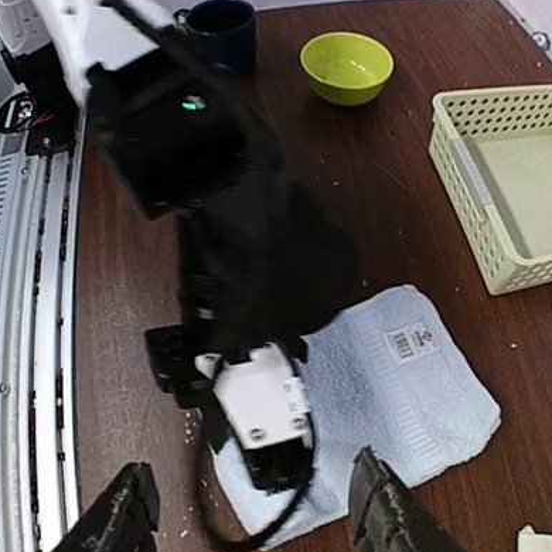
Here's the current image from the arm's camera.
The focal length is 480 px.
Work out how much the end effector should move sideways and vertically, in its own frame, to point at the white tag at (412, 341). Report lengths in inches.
5.6 to the right and 6.5 down
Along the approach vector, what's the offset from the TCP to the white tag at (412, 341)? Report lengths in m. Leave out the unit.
0.265
